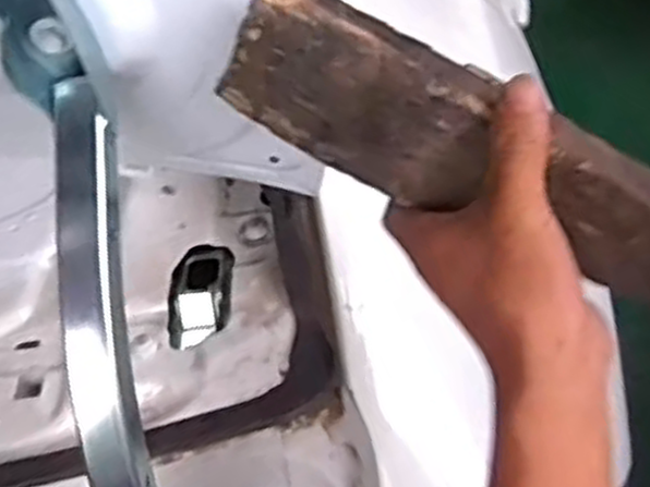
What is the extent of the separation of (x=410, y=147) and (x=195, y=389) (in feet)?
0.759

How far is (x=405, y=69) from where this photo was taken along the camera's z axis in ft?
1.188

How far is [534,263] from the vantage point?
333 millimetres

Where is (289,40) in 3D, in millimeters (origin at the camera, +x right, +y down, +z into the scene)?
(-14, -88, 370)

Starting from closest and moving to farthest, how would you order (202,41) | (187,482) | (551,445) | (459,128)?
(551,445) < (459,128) < (202,41) < (187,482)

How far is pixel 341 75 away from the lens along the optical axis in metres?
0.375

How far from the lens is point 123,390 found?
14.93 inches

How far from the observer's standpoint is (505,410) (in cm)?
33.9

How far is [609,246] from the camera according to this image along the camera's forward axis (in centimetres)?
39.0

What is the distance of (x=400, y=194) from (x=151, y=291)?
24.2 cm

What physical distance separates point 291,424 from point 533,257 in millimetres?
243

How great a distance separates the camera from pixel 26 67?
1.310 feet

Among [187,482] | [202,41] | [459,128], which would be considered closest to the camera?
[459,128]

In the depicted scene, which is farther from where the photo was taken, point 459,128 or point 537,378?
point 459,128

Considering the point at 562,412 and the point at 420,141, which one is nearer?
the point at 562,412

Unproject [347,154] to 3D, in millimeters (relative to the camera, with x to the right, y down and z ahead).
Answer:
(12, -43, 402)

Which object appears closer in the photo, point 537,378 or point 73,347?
point 537,378

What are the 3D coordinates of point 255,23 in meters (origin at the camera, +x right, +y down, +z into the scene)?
(-0.029, -0.096, 0.371)

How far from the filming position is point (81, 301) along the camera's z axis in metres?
0.378

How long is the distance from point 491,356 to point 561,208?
0.268ft

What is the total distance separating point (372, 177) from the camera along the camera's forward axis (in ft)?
1.336

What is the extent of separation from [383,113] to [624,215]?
0.121 metres

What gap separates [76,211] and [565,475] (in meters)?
0.230
